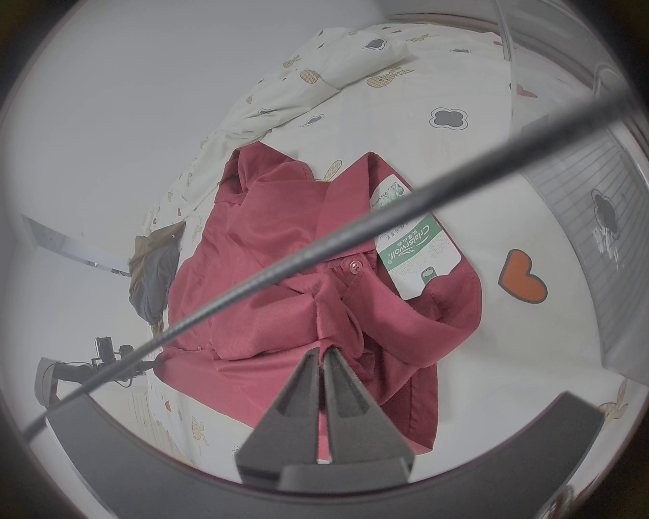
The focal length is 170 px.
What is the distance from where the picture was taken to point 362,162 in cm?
15.0

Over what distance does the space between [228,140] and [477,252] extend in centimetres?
56.7

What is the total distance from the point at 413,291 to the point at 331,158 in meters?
0.197

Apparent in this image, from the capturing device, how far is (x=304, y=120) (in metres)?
0.297

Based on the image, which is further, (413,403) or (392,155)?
(392,155)

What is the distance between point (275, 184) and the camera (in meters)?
0.167

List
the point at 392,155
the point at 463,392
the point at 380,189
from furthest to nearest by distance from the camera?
1. the point at 392,155
2. the point at 380,189
3. the point at 463,392

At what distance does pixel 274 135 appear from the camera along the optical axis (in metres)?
0.350

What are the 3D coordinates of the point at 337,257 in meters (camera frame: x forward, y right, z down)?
(0.145, 0.011, -0.002)

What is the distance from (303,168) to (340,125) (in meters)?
0.102

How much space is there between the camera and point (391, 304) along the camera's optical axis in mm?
102

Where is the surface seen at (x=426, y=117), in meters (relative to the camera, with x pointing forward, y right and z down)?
(0.154, 0.123, -0.172)

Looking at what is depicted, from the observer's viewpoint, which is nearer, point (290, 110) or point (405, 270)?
point (405, 270)

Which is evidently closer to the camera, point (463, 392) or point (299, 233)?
point (463, 392)

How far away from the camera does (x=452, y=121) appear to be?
0.135m

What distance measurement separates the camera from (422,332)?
0.087 m

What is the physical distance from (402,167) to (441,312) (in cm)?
14.0

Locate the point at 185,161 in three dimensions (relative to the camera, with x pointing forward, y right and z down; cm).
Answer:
(79.3, -83.0, -59.3)

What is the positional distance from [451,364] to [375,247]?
0.104m

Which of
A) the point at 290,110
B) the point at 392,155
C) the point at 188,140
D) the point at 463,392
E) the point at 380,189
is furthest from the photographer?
the point at 188,140

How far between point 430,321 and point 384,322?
0.101ft

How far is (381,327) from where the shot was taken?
0.109 metres

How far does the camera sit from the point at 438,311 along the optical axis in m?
0.103
